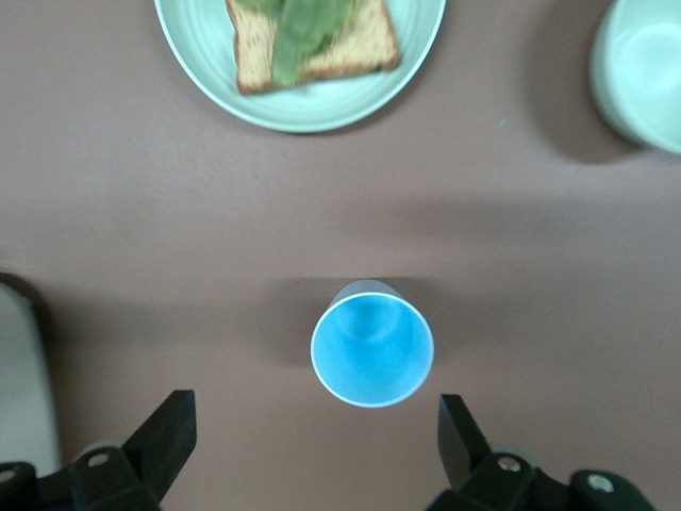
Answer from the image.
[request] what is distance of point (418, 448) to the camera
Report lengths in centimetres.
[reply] 36.3
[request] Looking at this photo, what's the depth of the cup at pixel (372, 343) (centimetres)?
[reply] 34.3
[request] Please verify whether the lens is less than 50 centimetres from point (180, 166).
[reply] Yes
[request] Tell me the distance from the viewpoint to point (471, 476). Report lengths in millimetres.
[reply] 100
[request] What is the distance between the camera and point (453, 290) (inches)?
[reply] 13.3
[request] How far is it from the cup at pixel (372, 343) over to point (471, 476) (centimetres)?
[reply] 24.3
